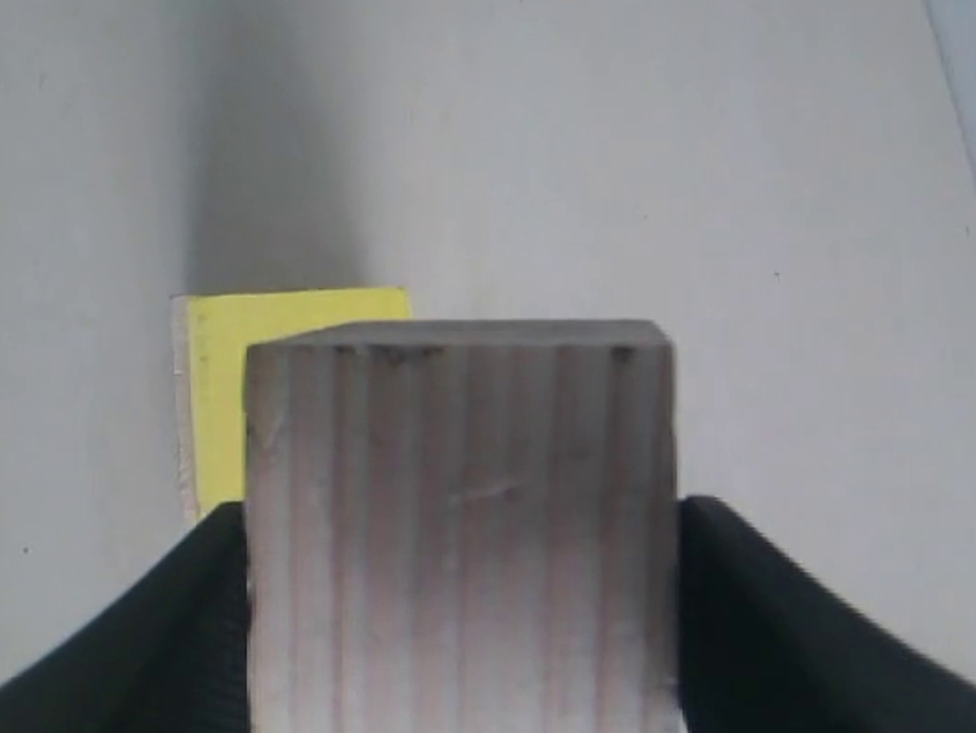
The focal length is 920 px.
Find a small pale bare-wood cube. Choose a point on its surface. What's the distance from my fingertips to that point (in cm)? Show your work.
Where the fingertips would meet: at (469, 571), depth ≈ 12.0 cm
Small pale bare-wood cube: at (462, 507), depth ≈ 9.7 cm
Forward = object depth − fingertip depth = 9.7 − 12.0 = -2.3 cm
Right of the fingertips ≈ -0.1 cm
Down from the fingertips ≈ -1.3 cm
Straight-line distance = √(forward² + right² + down²) = √((-2.3)² + (-0.1)² + (-1.3)²) = 2.6 cm
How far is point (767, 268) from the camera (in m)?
0.438
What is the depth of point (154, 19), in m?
0.404
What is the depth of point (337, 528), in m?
0.098
